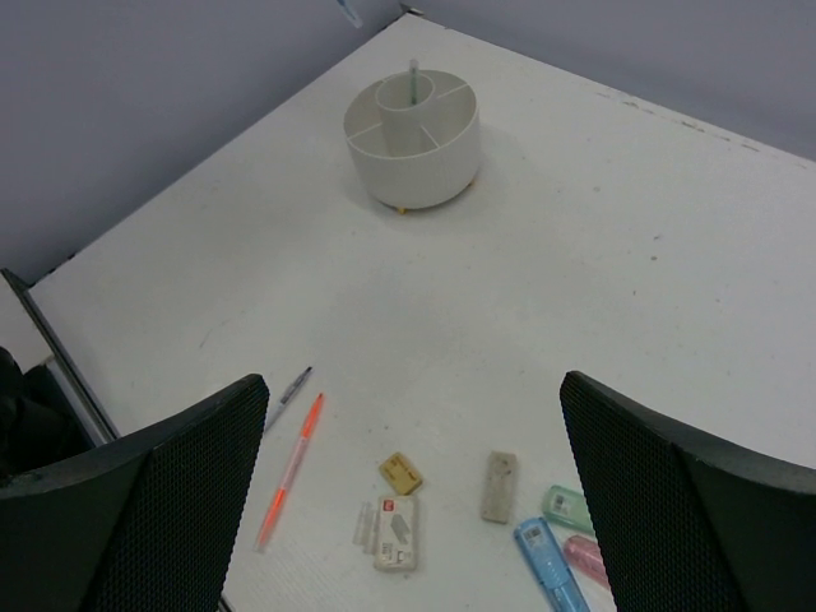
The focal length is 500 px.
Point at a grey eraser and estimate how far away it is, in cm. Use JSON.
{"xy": [502, 466], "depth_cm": 41.0}
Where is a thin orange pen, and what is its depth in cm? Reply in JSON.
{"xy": [276, 506], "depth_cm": 42.9}
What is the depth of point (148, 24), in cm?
61.5
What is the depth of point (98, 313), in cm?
58.9
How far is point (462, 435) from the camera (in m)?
0.438
